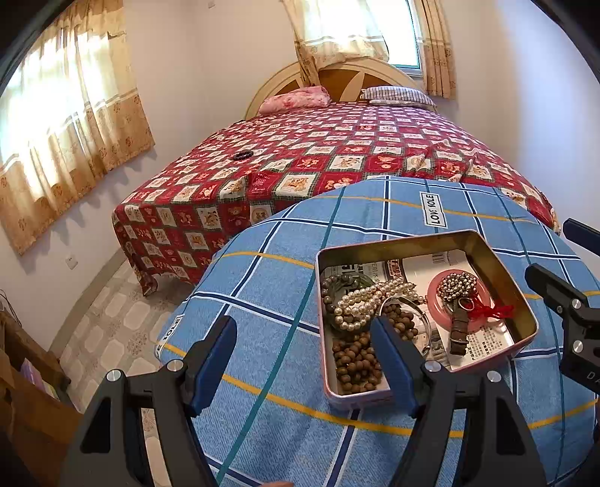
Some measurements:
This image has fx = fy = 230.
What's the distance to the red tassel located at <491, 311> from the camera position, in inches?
6.6 inches
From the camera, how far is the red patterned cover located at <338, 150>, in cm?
58.8 centimetres
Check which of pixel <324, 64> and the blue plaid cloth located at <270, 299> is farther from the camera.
Pixel <324, 64>
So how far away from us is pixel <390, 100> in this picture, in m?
1.462 metres
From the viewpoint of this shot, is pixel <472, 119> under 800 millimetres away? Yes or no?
No
